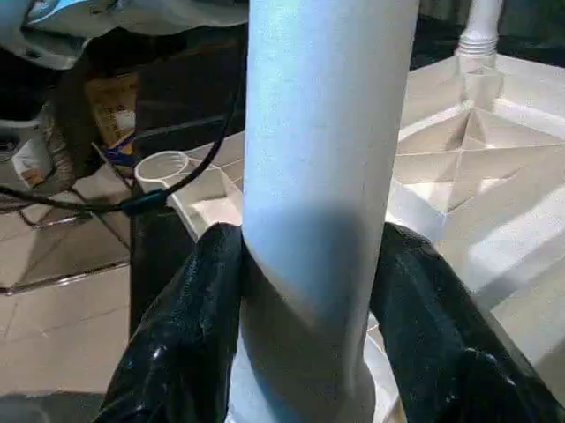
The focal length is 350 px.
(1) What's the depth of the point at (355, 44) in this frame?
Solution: The point at (355, 44) is at a depth of 0.069 m.
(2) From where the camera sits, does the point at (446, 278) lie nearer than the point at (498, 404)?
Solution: No.
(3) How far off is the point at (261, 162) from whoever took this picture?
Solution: In this image, the depth of the point at (261, 162) is roughly 0.081 m.
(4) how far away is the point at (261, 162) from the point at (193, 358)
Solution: The direct distance between the point at (193, 358) and the point at (261, 162) works out to 0.044 m.
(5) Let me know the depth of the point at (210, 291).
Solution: The point at (210, 291) appears at a camera distance of 0.071 m.
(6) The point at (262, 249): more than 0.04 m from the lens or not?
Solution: Yes.
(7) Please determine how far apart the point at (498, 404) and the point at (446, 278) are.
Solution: Straight-line distance, the point at (498, 404) to the point at (446, 278): 0.026 m.
